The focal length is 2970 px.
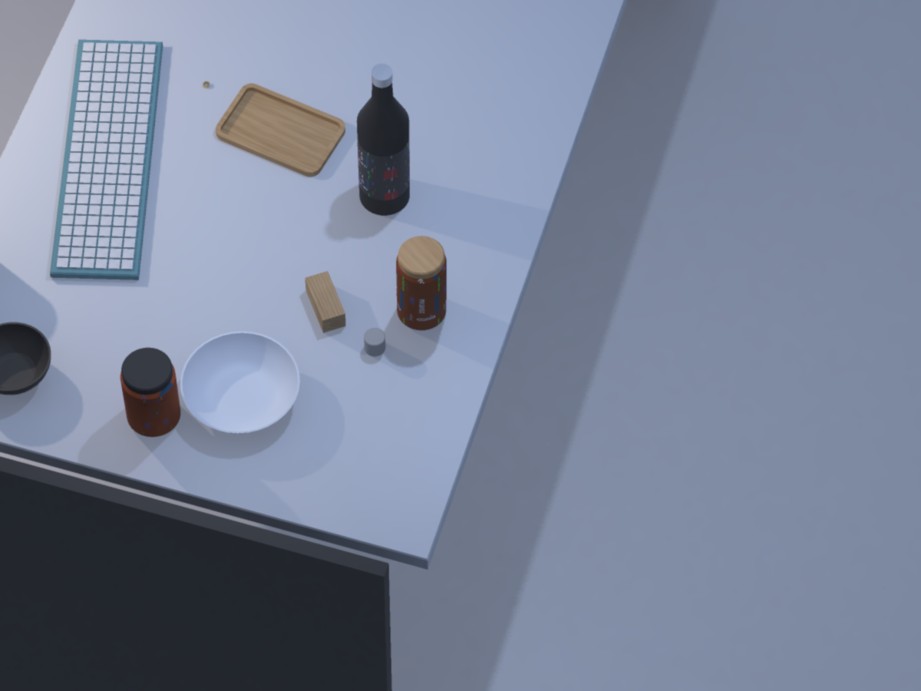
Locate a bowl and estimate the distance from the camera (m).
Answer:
(239, 381), 4.262 m

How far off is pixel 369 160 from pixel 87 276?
0.447m

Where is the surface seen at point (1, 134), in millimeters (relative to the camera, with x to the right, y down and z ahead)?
(-814, -373, 5263)

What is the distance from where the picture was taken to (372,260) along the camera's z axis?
4.380m

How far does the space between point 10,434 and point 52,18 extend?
139.3 cm

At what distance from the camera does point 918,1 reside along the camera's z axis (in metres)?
5.442

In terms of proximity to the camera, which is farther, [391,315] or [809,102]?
[809,102]

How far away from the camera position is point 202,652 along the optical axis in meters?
4.061

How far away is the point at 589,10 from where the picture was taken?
15.204 feet

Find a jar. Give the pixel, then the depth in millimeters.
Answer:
[150, 392], 4114 millimeters

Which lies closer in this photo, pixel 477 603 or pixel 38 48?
pixel 477 603

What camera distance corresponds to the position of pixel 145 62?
4551mm

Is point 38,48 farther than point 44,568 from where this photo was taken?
Yes

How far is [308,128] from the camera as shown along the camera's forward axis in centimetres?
450.4

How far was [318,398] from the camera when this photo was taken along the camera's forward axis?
425.3cm

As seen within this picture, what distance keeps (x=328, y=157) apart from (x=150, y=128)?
0.274 metres

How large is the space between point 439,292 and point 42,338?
572 millimetres

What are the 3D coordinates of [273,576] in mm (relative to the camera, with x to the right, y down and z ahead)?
(-239, 295, 3800)

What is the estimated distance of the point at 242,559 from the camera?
3.787 m
